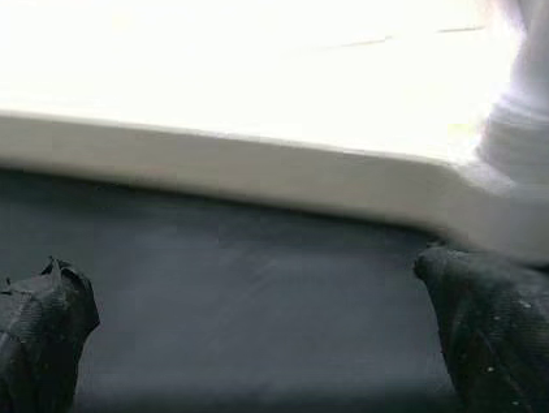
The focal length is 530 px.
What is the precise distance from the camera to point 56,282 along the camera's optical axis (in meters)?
0.09

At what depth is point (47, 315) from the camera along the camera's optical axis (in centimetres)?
7.8

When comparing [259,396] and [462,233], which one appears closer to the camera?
[259,396]

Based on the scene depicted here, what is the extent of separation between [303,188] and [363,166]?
0.088 feet

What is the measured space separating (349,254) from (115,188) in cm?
11.7

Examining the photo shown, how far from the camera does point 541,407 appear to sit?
0.07 metres

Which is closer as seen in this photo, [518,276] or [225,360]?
[518,276]

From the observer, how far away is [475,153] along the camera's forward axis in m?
0.20

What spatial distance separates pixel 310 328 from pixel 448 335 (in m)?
0.09

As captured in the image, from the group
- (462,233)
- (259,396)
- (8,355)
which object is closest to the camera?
(8,355)

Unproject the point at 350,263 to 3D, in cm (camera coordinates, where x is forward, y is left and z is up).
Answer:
(21.1, -2.9, -2.2)

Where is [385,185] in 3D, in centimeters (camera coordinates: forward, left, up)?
(20.9, -4.2, 0.8)

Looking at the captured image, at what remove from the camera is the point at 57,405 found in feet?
0.26

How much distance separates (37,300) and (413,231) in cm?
17.3

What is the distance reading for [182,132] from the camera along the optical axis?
22.1cm

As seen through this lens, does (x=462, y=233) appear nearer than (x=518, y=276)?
No

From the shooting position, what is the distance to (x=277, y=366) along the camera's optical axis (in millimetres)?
169

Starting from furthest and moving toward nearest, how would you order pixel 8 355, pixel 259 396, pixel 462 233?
pixel 462 233 → pixel 259 396 → pixel 8 355

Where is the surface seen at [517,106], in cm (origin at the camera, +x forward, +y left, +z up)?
(19.2, -8.2, 3.4)

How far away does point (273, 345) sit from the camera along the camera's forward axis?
0.18 meters

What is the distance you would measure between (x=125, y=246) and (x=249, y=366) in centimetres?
8.0

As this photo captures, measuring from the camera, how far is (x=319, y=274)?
0.20 meters

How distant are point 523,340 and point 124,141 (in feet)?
0.63
